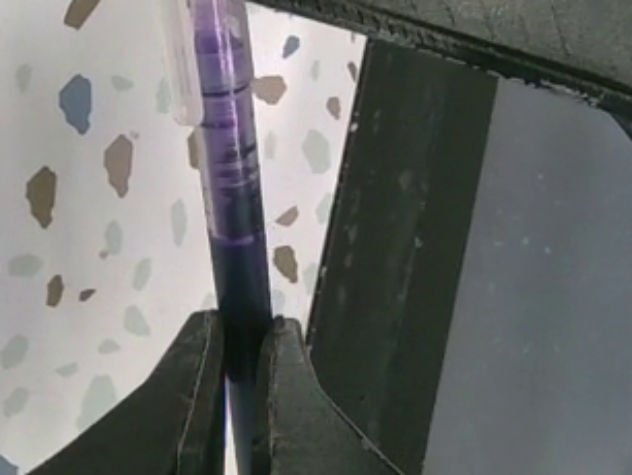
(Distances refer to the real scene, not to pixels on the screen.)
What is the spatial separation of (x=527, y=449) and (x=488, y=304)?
126mm

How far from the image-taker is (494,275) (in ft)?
1.551

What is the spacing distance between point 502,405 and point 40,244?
0.336 meters

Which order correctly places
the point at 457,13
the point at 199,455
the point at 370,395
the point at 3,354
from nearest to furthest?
the point at 199,455 < the point at 457,13 < the point at 3,354 < the point at 370,395

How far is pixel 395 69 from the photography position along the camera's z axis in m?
0.382

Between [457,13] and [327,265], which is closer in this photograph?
[457,13]

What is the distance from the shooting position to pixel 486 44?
0.119 meters

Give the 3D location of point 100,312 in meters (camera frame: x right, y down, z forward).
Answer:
(-0.074, 0.026, 0.275)

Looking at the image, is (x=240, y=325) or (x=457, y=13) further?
(x=240, y=325)

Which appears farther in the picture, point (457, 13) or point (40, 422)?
point (40, 422)

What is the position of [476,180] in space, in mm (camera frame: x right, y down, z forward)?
(88, -32, 445)

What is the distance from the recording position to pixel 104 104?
26.5cm

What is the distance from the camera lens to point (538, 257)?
1.685 ft

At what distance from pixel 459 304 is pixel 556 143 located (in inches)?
5.50

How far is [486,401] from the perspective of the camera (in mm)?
486

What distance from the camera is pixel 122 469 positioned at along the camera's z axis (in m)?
0.080

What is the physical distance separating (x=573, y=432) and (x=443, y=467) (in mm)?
181

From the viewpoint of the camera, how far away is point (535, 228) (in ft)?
1.668

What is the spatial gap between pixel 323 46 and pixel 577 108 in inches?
10.01

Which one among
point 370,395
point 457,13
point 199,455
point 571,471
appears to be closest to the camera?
point 199,455

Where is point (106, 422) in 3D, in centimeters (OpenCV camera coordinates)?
(-2.4, 2.2, 9.4)

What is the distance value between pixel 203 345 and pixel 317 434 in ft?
0.124

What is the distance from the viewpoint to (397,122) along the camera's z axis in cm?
38.8
